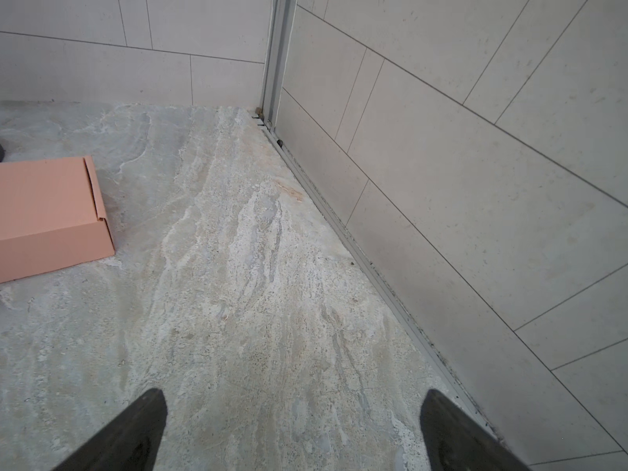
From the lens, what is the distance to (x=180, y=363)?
0.20 m

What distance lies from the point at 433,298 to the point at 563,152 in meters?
0.18

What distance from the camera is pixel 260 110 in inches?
23.33

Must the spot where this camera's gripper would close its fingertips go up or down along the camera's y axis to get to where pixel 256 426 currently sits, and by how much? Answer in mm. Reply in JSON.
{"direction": "down", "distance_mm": 80}

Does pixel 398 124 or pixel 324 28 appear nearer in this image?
pixel 398 124

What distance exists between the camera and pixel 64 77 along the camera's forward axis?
400 millimetres

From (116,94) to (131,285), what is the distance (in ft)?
1.29

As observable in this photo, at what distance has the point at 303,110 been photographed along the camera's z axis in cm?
51.4

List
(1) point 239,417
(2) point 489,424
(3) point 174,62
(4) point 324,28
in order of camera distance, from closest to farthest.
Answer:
1. (1) point 239,417
2. (2) point 489,424
3. (4) point 324,28
4. (3) point 174,62

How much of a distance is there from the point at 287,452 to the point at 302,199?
291 millimetres

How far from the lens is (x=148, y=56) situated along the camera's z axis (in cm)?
44.2

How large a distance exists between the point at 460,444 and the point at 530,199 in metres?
0.25

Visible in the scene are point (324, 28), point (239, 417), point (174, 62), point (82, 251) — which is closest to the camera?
point (239, 417)

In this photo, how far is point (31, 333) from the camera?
0.590 ft

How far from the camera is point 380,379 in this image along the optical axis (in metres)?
0.25

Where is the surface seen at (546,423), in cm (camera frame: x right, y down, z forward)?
(21.4, 16.3, 25.8)

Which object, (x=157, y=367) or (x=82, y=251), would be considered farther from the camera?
(x=82, y=251)

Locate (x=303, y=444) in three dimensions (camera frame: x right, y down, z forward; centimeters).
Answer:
(-0.9, 14.9, 19.1)

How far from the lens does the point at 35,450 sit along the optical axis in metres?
0.14

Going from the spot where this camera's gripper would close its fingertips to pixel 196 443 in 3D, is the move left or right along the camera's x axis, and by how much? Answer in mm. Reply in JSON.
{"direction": "left", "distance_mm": 72}

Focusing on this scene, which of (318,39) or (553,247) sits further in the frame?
(318,39)

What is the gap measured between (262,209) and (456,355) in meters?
0.29

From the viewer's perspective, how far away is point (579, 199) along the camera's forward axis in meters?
0.23

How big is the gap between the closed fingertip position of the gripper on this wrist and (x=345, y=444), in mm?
151

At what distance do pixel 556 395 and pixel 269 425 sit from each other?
0.26 metres

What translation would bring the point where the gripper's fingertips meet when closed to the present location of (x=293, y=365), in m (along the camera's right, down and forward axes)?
(-0.008, 0.053, 0.139)

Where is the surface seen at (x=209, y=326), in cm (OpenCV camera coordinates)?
(-9.6, 7.8, 22.8)
